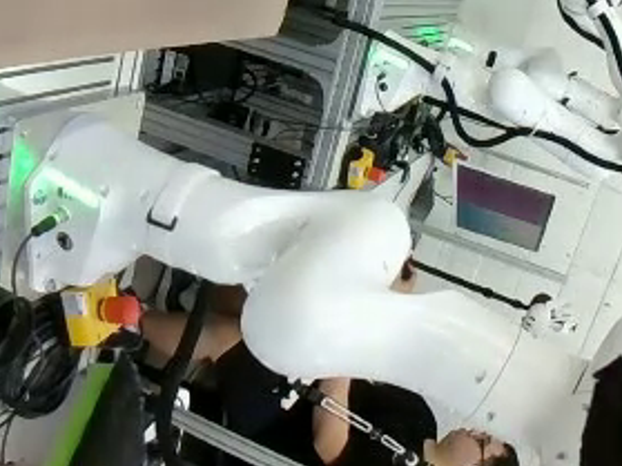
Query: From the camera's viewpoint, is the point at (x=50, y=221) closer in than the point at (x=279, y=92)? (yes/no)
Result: yes
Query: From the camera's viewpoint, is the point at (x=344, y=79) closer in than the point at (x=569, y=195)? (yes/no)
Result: yes
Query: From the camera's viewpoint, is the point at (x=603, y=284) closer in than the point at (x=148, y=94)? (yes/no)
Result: no
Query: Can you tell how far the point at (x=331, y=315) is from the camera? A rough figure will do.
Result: Approximately 0.8 metres.
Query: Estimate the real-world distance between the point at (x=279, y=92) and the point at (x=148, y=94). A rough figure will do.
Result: Roughly 0.4 metres.
